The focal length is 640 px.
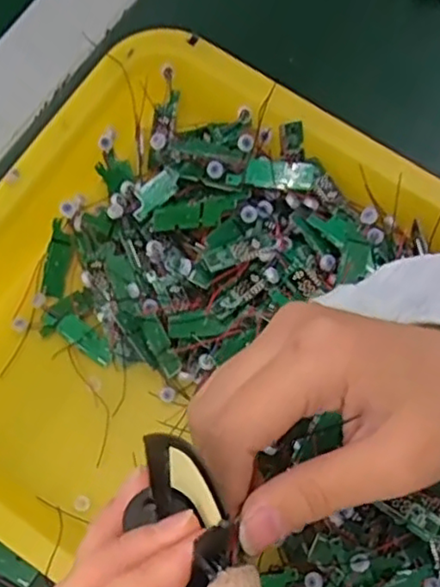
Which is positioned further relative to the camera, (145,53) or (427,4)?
(427,4)

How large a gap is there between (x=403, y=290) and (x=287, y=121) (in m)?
0.13

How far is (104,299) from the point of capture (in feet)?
1.12

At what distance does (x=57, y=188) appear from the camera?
357 mm

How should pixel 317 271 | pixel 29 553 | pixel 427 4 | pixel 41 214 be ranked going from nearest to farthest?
1. pixel 29 553
2. pixel 317 271
3. pixel 41 214
4. pixel 427 4

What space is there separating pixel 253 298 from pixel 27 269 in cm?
12.2

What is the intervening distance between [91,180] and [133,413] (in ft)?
0.43

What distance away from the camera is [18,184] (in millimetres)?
345

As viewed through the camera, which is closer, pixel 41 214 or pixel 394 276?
pixel 394 276

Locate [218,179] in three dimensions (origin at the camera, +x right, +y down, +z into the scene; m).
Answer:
(-0.001, -0.055, 0.345)

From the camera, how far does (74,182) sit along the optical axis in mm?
362

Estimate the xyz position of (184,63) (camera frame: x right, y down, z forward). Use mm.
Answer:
(-18, -117, 372)

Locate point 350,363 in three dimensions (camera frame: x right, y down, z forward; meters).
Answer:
(0.036, 0.020, 0.179)

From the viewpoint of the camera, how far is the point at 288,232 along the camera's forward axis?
13.09 inches

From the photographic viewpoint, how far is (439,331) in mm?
210

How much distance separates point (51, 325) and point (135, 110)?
0.12m

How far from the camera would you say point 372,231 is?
1.078 feet

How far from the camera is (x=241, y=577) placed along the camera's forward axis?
16.1cm

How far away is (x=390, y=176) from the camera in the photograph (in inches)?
13.22

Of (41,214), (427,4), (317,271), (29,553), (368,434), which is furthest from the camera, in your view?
(427,4)

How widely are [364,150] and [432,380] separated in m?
0.18

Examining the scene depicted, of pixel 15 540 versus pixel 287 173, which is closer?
pixel 15 540

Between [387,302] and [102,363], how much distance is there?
15.1 cm
